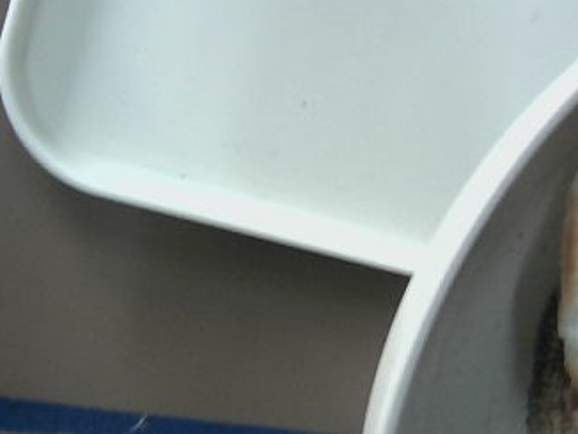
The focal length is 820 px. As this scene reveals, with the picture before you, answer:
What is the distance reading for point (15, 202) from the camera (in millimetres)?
229

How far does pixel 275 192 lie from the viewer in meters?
0.253

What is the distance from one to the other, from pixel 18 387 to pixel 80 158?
0.069m

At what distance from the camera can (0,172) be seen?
0.227 m

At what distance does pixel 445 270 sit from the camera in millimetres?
136

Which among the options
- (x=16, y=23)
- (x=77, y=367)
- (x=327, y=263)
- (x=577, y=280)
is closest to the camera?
(x=577, y=280)

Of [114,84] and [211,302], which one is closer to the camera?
[114,84]

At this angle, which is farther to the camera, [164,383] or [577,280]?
[164,383]

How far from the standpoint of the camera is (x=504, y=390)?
0.171 m

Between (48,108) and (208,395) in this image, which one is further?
(208,395)

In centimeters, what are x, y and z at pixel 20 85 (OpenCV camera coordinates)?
(-7.1, -3.5, 21.8)

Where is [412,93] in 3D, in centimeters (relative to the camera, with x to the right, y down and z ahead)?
(4.0, -4.0, 26.4)

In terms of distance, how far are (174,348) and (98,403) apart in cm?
2.7

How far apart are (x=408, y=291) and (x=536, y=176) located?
39 millimetres

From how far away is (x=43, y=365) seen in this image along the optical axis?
23.8cm

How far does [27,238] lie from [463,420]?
13.2 centimetres

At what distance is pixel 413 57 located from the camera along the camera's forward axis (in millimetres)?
262

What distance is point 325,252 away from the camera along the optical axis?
25.5cm

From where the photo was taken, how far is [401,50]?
260mm

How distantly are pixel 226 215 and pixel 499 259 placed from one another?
0.323 feet

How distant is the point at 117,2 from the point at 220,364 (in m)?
0.112

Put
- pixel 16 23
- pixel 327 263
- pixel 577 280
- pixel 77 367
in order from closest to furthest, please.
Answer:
pixel 577 280
pixel 16 23
pixel 77 367
pixel 327 263

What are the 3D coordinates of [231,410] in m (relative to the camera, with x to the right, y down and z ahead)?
(-0.018, 0.061, 0.260)
